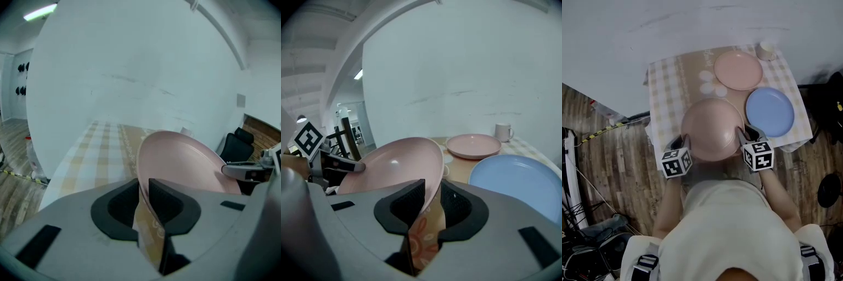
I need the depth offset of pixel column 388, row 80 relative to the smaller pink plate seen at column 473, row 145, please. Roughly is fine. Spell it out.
twenty-seven centimetres
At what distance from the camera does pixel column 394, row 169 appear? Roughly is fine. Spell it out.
twenty centimetres
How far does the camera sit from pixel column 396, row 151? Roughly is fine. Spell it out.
twenty-three centimetres
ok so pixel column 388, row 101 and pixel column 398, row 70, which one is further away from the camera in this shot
pixel column 388, row 101
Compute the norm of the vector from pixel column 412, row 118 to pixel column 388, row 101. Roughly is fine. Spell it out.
twenty-nine centimetres
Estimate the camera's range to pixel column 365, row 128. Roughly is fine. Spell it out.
three hundred ninety-eight centimetres
